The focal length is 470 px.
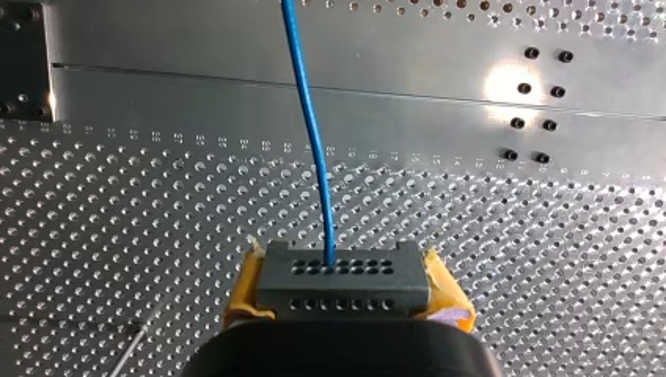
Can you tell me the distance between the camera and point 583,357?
51.0 cm

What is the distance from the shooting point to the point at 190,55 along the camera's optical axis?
411 millimetres

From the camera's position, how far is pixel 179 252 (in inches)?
18.41

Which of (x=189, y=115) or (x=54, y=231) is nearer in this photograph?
(x=189, y=115)

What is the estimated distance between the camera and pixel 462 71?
417mm

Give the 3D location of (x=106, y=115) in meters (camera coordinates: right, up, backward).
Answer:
(-0.205, 0.077, -0.426)

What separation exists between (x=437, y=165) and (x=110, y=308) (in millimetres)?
358

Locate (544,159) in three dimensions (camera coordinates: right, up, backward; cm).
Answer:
(19.4, 3.9, -44.1)

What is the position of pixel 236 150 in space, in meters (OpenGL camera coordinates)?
(-0.091, 0.048, -0.437)

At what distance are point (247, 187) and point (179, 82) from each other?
11.0cm

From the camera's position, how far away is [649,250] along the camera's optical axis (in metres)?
0.47

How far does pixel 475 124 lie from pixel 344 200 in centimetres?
13.9

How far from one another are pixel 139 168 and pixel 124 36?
0.380 feet

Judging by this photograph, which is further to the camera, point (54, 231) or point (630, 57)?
point (54, 231)

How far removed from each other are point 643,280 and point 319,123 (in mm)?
364

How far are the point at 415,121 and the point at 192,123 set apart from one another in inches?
7.97

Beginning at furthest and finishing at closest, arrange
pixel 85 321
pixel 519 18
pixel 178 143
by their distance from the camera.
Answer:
pixel 85 321 > pixel 178 143 > pixel 519 18

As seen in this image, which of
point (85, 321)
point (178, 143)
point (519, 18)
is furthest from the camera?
point (85, 321)

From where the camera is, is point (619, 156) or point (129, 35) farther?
point (619, 156)

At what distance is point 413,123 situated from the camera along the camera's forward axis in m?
0.43

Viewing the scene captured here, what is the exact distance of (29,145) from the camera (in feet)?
1.42

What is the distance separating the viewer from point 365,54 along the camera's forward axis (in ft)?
1.35

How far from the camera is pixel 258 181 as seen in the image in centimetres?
44.6
